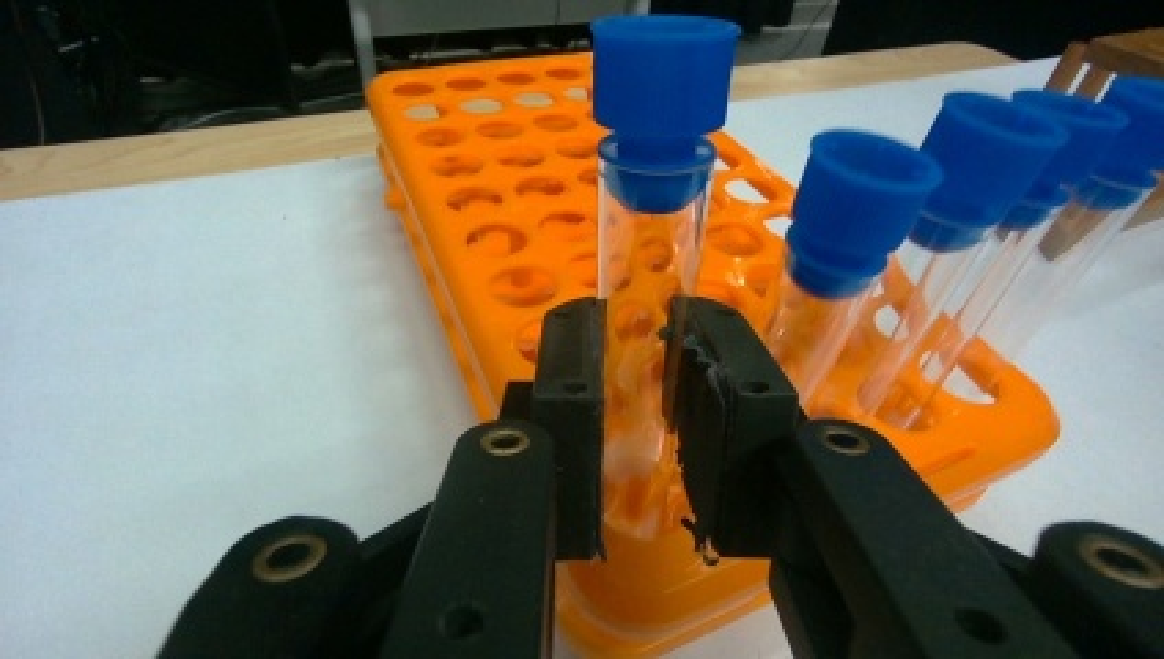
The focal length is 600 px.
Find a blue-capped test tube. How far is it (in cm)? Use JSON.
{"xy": [992, 144], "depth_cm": 7.9}
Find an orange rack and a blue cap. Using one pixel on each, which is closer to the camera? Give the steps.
Orange rack: at (490, 133), depth ≈ 23.1 cm
Blue cap: at (871, 179), depth ≈ 7.3 cm
Comparison: 7.3 < 23.1
Closer to the camera: blue cap
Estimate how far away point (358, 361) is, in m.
0.20
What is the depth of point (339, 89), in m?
1.82
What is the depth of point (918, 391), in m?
0.14
